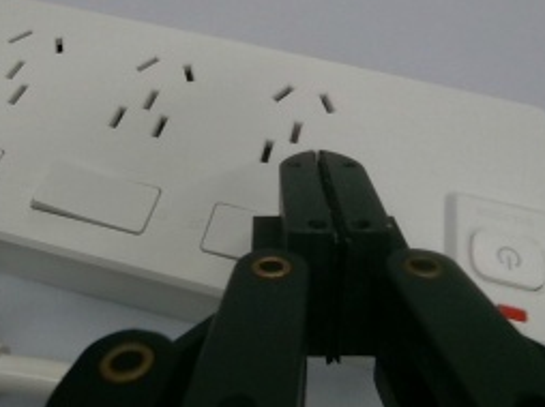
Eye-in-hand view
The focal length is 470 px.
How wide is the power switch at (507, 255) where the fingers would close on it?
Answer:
Roughly 0.7 inches.
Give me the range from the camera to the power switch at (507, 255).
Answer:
Roughly 4.5 inches.
